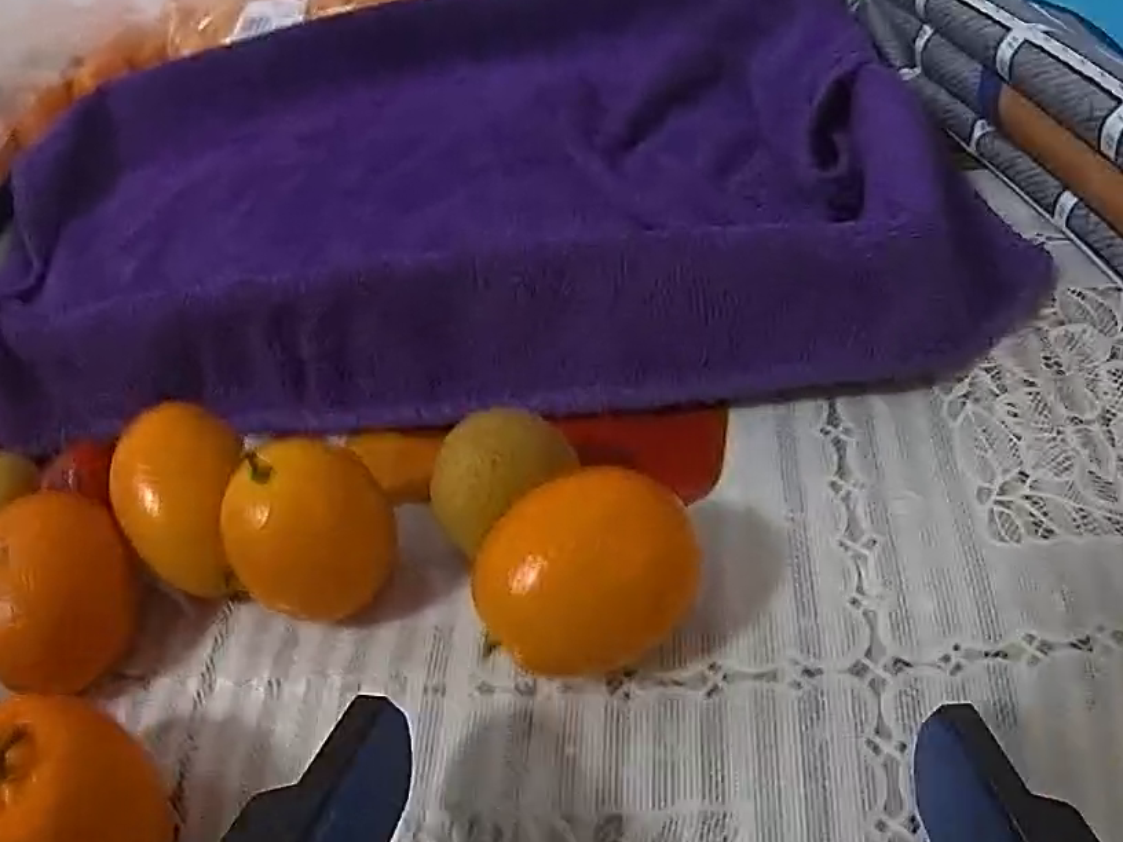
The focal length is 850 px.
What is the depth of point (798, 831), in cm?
11.7
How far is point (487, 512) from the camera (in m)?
0.14
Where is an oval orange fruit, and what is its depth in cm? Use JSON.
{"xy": [586, 577], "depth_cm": 12.4}
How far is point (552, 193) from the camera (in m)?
0.23
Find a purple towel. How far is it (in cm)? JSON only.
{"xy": [602, 191], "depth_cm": 22.5}
